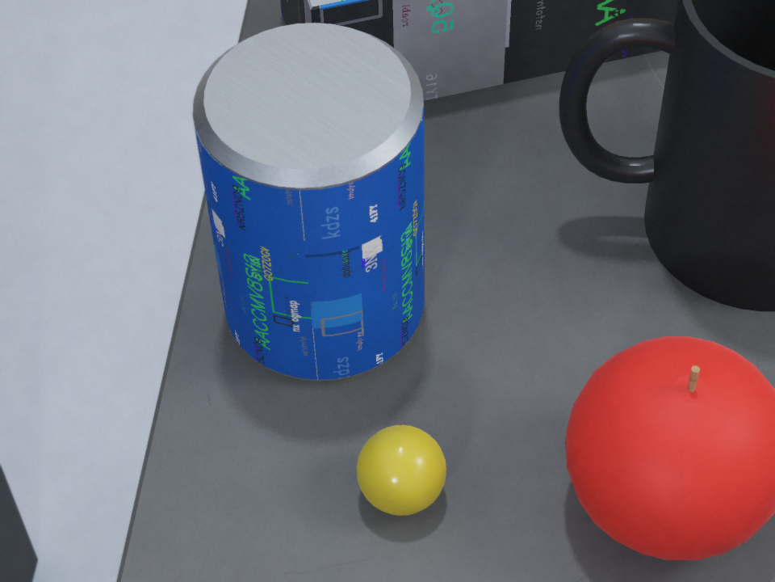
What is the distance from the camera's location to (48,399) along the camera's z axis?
5.509 ft

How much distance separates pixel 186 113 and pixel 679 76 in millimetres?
1453

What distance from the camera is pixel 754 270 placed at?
568mm

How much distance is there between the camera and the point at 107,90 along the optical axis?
77.45 inches

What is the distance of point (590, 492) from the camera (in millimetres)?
494

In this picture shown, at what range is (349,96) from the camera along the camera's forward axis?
0.503m

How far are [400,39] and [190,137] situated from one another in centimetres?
131.4

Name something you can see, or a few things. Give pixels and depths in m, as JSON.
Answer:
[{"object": "mug", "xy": [698, 144], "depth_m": 0.540}]

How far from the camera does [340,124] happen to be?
0.495 m

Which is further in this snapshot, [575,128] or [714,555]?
[575,128]

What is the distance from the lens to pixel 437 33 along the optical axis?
0.628m

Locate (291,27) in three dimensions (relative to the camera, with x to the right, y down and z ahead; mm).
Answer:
(-32, -87, 524)

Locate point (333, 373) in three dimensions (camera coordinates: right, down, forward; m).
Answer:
(-0.019, 0.029, 0.561)

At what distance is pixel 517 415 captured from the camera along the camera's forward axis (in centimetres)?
55.8

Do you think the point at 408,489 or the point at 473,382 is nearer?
the point at 408,489

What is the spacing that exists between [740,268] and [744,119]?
0.237 ft

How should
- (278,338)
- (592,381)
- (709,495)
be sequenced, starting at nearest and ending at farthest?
(709,495) < (592,381) < (278,338)

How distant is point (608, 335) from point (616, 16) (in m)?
0.146
